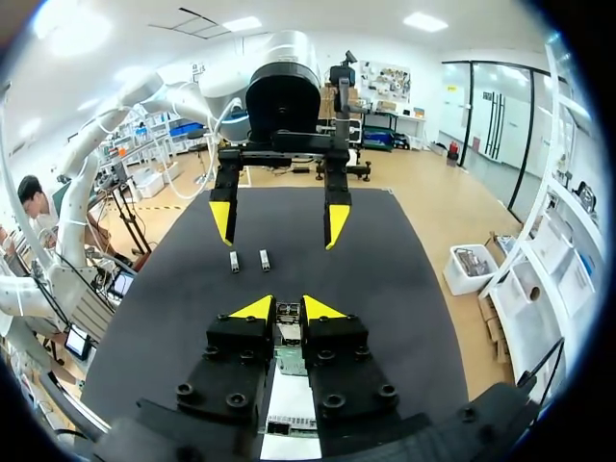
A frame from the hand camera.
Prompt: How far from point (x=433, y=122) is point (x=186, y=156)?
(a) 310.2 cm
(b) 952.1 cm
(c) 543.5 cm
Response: c

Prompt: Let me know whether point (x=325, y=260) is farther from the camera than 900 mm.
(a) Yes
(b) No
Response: b

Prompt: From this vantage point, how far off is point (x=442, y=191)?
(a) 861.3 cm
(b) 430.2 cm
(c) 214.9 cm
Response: c

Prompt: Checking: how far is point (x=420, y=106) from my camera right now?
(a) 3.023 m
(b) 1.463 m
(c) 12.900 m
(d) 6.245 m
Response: a

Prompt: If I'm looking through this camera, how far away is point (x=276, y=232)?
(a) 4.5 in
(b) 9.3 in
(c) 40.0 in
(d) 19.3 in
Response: d

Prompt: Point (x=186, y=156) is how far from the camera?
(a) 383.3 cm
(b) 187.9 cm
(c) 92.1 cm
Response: a

